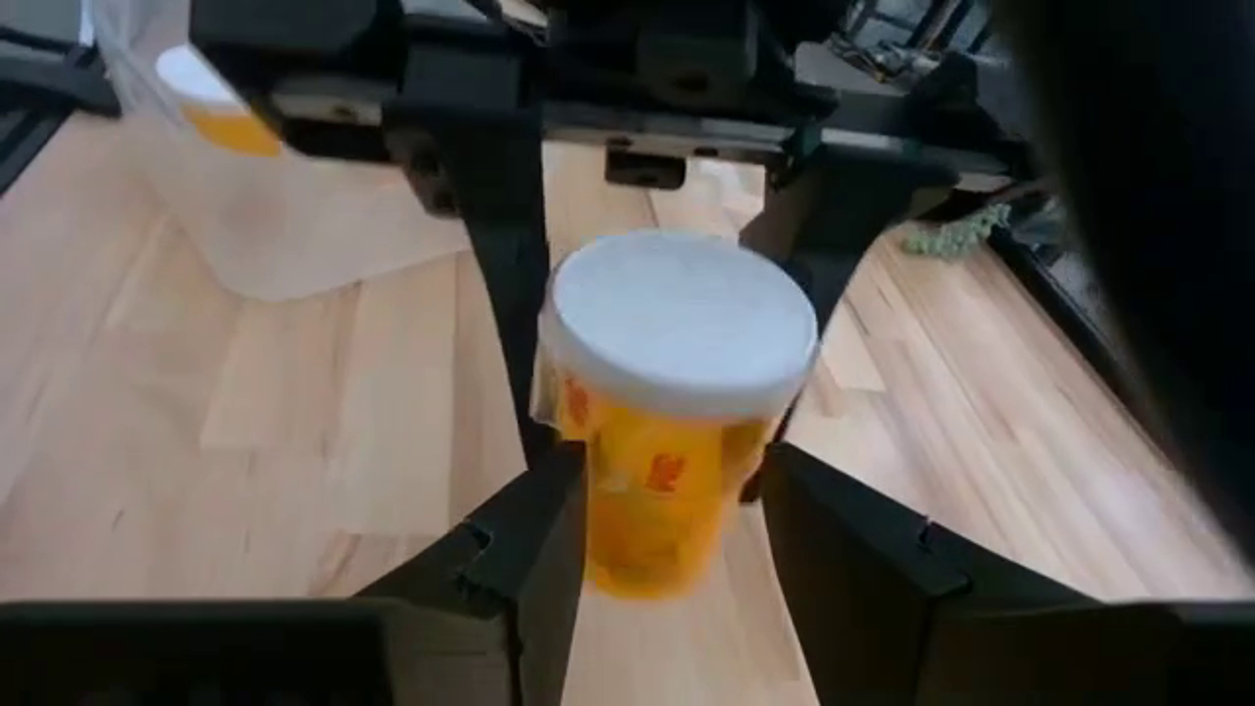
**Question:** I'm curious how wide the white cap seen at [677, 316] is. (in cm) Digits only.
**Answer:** 4.2

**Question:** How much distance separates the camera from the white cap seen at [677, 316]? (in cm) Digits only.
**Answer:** 9.8

